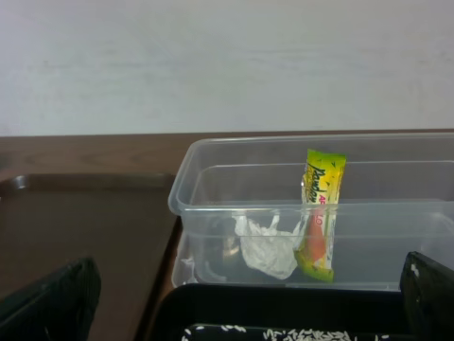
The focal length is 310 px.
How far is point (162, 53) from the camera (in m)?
0.556
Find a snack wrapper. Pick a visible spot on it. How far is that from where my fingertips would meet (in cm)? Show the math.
Where the fingertips would meet: at (243, 282), depth ~ 9.5 cm
Snack wrapper: at (321, 181), depth ~ 32.4 cm
Ahead = object depth - fingertip depth = 32.4 - 9.5 = 22.9 cm
Right of the fingertips ~ 8.1 cm
Down from the fingertips ~ -2.2 cm
Distance = sqrt(ahead**2 + right**2 + down**2) = sqrt(22.9**2 + 8.1**2 + (-2.2)**2) = 24.4 cm
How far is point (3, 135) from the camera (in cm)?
65.8
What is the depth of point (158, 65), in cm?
56.7
